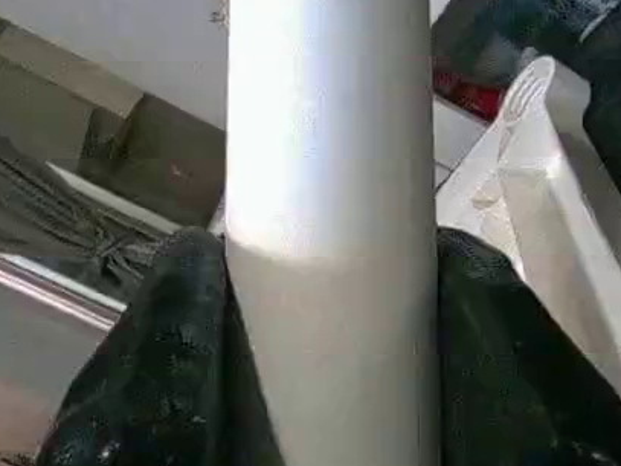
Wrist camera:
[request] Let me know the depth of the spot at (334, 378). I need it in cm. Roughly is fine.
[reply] roughly 9cm
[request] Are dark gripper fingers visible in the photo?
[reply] Yes, dark gripper fingers are visible at the lower left and lower right.
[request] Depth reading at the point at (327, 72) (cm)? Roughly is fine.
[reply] roughly 9cm
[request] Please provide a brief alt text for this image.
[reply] Pale cylindrical object between dark gripper fingers
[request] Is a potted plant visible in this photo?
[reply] No, none is visible.
